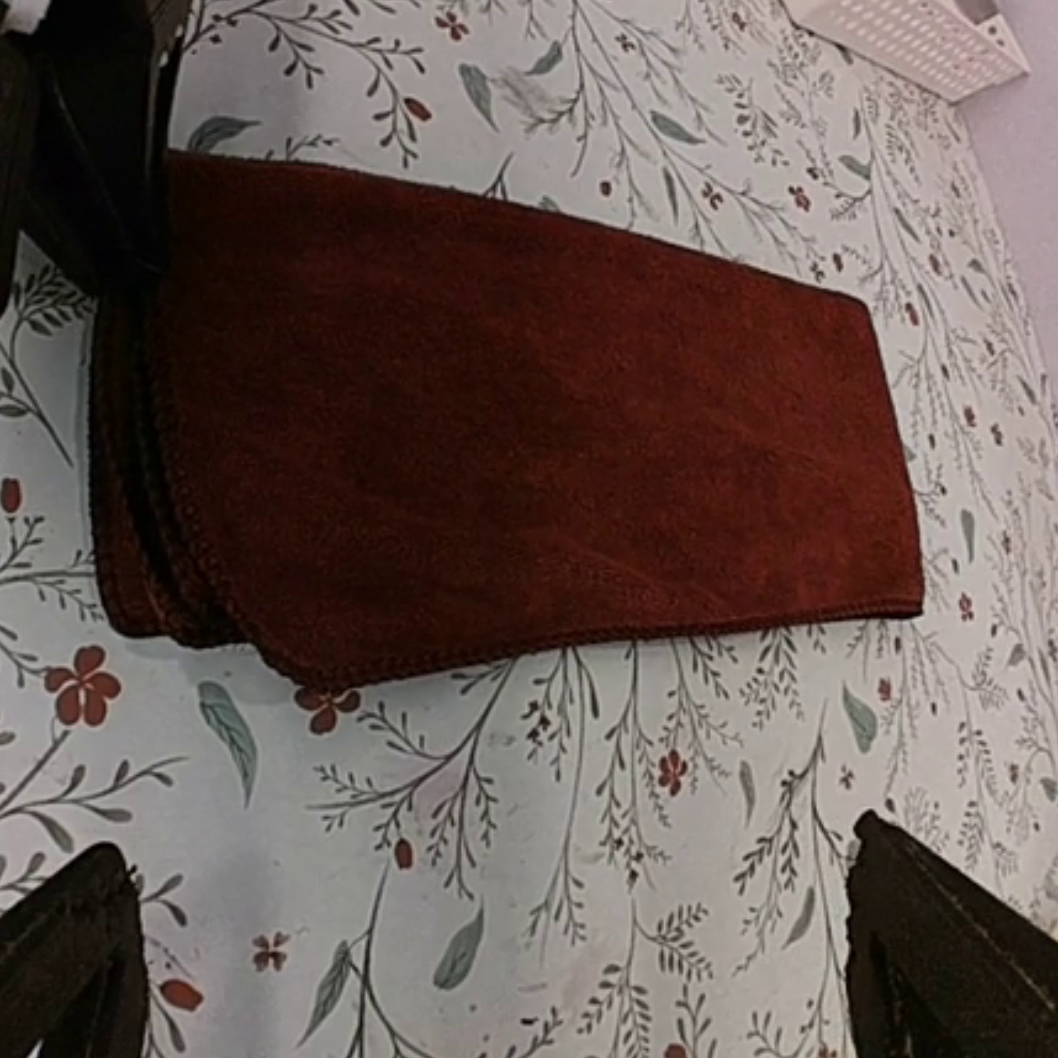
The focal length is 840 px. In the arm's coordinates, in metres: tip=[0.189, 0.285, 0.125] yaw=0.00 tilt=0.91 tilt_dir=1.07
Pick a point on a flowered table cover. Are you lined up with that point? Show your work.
Flowered table cover: at (565, 854)
Where the gripper would land if lowered straight down: (243, 812)
Error right in the image ≈ 0.098 m
Error up in the image ≈ -0.017 m
Image right, in the arm's axes = (cos(yaw), sin(yaw)) = (cos(0.00), sin(0.00)) = (1.000, 0.000)
Image up, in the arm's axes = (-sin(yaw), cos(yaw)) = (0.000, 1.000)
Move = error right * image right + error up * image up = 0.098 * (1.000, 0.000) + (-0.017) * (0.000, 1.000) = (0.098, -0.017) m
Target = tip + move = (0.189, 0.285) + (0.098, -0.017) = (0.287, 0.268) m
Length of the move = sqrt(0.098^2 + (-0.017)^2) = 0.099 m
Lined up (within 0.02 m)? 0.099 >= 0.02, so no
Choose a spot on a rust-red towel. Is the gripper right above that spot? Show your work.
Rust-red towel: at (418, 427)
Where the gripper would land if lowered straight down: (243, 812)
Error right in the image ≈ 0.040 m
Error up in the image ≈ 0.103 m
Image right, in the arm's axes = (cos(yaw), sin(yaw)) = (cos(0.00), sin(0.00)) = (1.000, 0.000)
Image up, in the arm's axes = (-sin(yaw), cos(yaw)) = (0.000, 1.000)
Move = error right * image right + error up * image up = 0.040 * (1.000, 0.000) + 0.103 * (0.000, 1.000) = (0.040, 0.103) m
Target = tip + move = (0.189, 0.285) + (0.040, 0.103) = (0.229, 0.388) m
Length of the move = sqrt(0.040^2 + 0.103^2) = 0.110 m
Lined up (within 0.02 m)? 0.110 >= 0.02, so no
